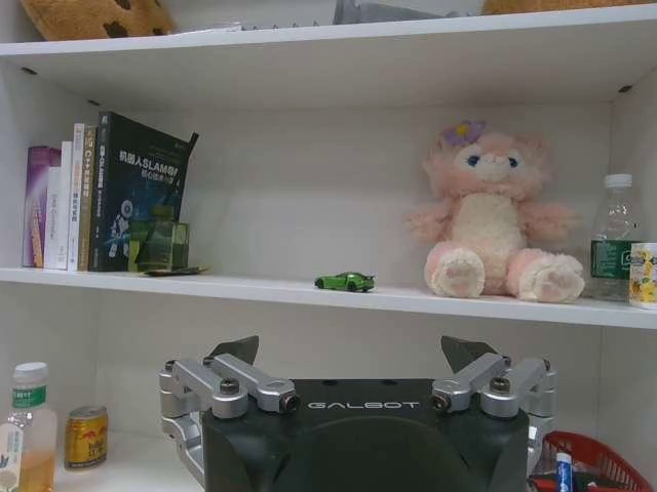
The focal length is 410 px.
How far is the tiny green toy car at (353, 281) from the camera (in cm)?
54.7
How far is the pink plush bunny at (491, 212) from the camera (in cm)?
56.9
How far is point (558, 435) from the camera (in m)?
0.659
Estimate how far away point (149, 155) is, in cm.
71.7
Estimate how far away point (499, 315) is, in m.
0.472
